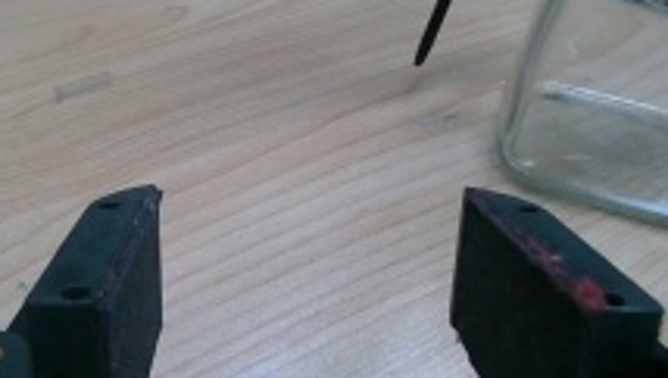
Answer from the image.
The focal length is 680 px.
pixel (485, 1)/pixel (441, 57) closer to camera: Pixel (441, 57).
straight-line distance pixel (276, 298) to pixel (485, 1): 21 cm.
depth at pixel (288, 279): 18 cm.
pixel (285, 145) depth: 22 cm.
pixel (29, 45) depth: 25 cm.
